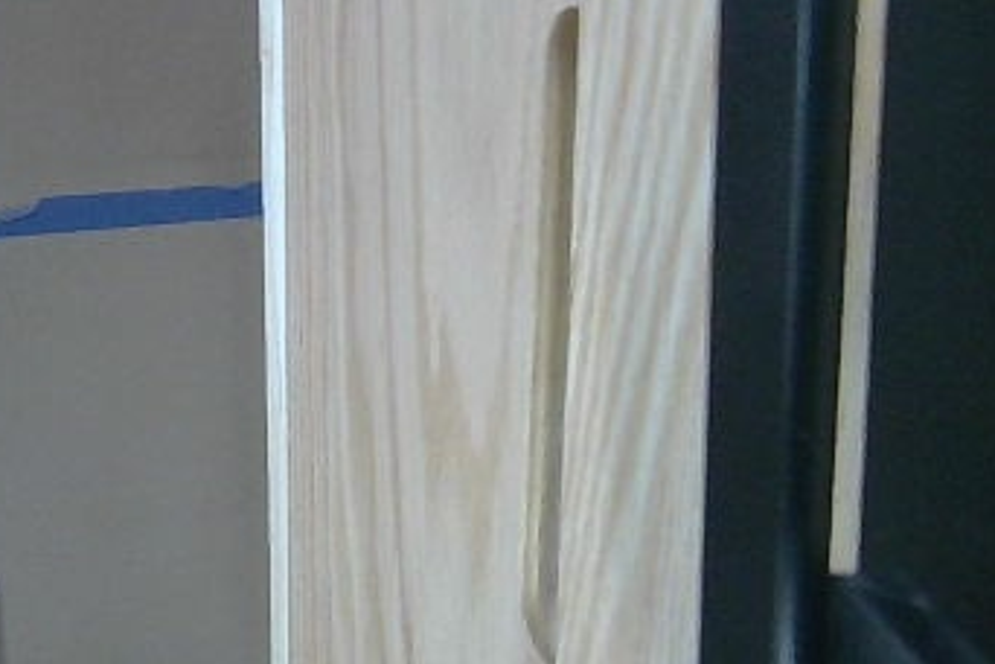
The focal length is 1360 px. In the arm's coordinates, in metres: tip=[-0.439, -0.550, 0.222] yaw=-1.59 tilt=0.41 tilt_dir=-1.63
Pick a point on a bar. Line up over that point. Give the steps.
Bar: pixel (784, 327)
Spot straight below the gripper: (36, 274)
Error right in the picture ≈ 0.022 m
Error up in the picture ≈ 0.040 m (measured parallel to the ground, though from here the point appears below the landing spot)
Picture right, in the arm's axes = (cos(yaw), sin(yaw)) = (cos(-1.59), sin(-1.59)) = (-0.019, -1.000)
Picture up, in the arm's axes = (-sin(yaw), cos(yaw)) = (1.000, -0.019)
Move = error right × picture right + error up × picture up = 0.022 × (-0.019, -1.000) + 0.040 × (1.000, -0.019) = (0.040, -0.023) m
New position = tip + move = (-0.439, -0.550) + (0.040, -0.023) = (-0.399, -0.573) m
Length of the move = √(0.040² + (-0.023)²) = 0.046 m
Lined up to begin with (within 0.02 m)? 0.046 ≥ 0.02, so no
